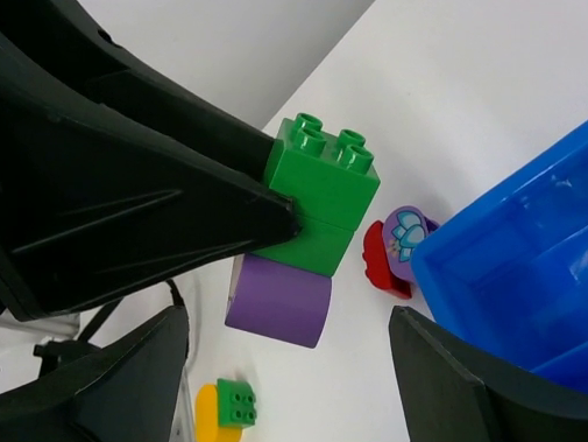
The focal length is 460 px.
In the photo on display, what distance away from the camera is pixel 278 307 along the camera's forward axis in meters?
0.148

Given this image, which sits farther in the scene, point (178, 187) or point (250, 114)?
point (250, 114)

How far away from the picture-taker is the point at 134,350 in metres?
0.102

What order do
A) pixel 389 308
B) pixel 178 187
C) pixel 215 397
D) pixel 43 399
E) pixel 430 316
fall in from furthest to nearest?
1. pixel 215 397
2. pixel 389 308
3. pixel 430 316
4. pixel 178 187
5. pixel 43 399

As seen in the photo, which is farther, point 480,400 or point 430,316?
point 430,316

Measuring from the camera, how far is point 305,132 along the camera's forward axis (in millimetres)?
147

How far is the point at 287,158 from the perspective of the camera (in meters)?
0.138

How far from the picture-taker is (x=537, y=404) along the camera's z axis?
69 mm

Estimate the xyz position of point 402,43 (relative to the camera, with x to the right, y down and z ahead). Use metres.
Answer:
(0.114, -0.185, 0.491)

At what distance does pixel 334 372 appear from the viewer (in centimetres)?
39.4

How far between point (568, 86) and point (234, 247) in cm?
31.6

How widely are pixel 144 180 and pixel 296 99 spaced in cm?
49.0

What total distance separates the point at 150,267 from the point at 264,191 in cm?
4.3

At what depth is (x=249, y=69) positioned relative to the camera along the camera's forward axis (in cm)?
66.7

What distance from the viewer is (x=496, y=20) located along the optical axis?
0.412 m

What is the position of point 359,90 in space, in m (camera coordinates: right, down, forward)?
(0.072, -0.143, 0.512)

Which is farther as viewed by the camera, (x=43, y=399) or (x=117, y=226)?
(x=117, y=226)

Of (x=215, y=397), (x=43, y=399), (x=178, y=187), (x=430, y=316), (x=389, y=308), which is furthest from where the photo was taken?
(x=215, y=397)

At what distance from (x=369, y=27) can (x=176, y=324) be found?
496mm

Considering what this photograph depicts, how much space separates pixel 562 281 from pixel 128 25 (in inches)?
22.02

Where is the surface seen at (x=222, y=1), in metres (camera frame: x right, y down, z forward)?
(-0.090, -0.277, 0.596)

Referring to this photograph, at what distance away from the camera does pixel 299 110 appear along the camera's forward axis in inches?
22.97

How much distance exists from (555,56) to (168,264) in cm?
35.3
